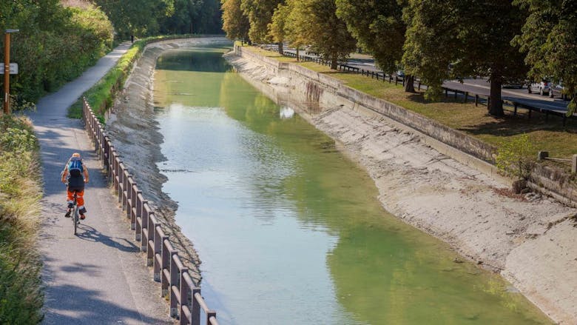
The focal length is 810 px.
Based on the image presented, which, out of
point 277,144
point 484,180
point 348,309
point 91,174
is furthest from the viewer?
point 277,144

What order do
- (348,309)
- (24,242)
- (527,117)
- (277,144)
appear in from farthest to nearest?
(277,144), (527,117), (348,309), (24,242)

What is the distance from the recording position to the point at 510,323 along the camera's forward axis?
19.7 m

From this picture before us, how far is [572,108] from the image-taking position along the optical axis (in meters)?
25.5

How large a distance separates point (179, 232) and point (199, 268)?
329 cm

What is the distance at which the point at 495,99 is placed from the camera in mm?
40031

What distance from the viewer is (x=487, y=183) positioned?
30547 millimetres

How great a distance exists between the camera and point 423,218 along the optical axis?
2867 cm

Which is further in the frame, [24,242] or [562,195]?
[562,195]

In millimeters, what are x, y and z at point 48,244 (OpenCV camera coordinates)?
(-5294, 1811, 17906)

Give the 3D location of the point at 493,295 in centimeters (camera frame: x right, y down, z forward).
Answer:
(540, 352, 2144)

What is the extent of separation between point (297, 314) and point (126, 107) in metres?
34.8

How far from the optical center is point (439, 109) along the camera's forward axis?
45844 millimetres

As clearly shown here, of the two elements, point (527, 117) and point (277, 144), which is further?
point (277, 144)

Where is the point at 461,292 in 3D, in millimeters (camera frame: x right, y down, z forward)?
(4667, 3503, 21844)

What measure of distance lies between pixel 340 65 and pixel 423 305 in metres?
57.1

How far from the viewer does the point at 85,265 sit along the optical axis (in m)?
16.6

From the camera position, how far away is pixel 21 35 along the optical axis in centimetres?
4350

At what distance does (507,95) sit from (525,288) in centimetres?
3168

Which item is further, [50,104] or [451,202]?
[50,104]

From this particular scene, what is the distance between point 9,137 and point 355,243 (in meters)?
11.5

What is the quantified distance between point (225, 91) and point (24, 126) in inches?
1869

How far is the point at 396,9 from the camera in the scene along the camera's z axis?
164 feet
